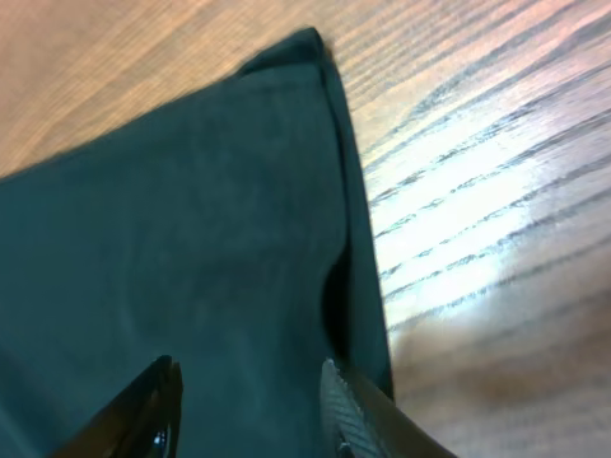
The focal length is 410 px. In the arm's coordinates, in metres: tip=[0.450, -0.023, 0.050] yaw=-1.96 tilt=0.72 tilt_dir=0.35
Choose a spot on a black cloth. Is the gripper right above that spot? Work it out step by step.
Black cloth: pixel (172, 243)
Where the gripper would land: (335, 338)
Error right in the image ~ -0.077 m
Error up in the image ~ 0.034 m
Image right, in the arm's axes = (cos(yaw), sin(yaw)) = (cos(-1.96), sin(-1.96)) = (-0.379, -0.925)
Image up, in the arm's axes = (-sin(yaw), cos(yaw)) = (0.925, -0.379)
Move = error right * image right + error up * image up = -0.077 * (-0.379, -0.925) + 0.034 * (0.925, -0.379) = (0.061, 0.058) m
New position = tip + move = (0.450, -0.023) + (0.061, 0.058) = (0.511, 0.035) m
Distance to move = sqrt(0.061**2 + 0.058**2) = 0.084 m
Lined up (within 0.02 m)? 0.084 >= 0.02, so no
